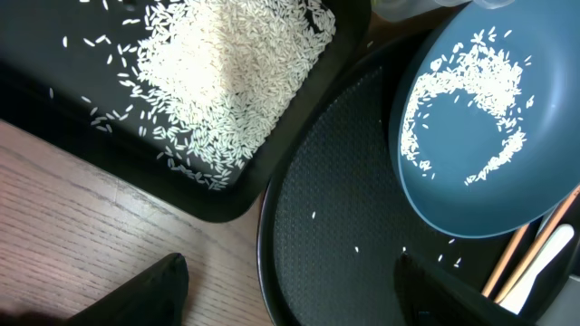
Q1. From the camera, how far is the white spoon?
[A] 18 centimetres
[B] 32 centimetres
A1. [B] 32 centimetres

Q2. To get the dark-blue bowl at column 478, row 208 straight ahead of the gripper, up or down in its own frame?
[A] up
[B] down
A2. [B] down

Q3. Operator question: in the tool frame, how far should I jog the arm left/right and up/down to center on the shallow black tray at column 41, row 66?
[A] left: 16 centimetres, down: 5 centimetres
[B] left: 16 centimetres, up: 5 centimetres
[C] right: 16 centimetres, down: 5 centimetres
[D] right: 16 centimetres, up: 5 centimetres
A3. [B] left: 16 centimetres, up: 5 centimetres

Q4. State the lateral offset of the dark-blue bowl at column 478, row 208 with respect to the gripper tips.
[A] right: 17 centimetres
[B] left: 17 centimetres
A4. [A] right: 17 centimetres

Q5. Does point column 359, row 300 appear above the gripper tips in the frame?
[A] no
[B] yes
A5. [A] no

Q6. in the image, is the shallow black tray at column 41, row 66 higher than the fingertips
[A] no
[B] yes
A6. [B] yes

